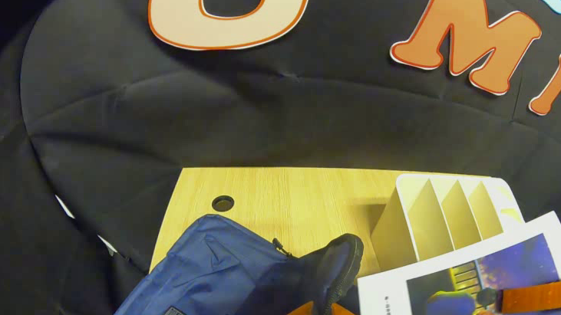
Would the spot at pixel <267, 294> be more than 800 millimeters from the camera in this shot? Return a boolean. False
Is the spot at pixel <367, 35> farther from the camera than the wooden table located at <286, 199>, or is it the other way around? The wooden table located at <286, 199>
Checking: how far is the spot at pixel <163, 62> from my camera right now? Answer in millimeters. About 417 millimeters
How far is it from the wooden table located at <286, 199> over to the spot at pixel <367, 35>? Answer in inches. About 18.3 inches
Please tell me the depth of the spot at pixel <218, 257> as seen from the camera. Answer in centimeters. About 34.2 centimeters
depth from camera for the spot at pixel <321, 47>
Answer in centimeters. About 41.5 centimeters
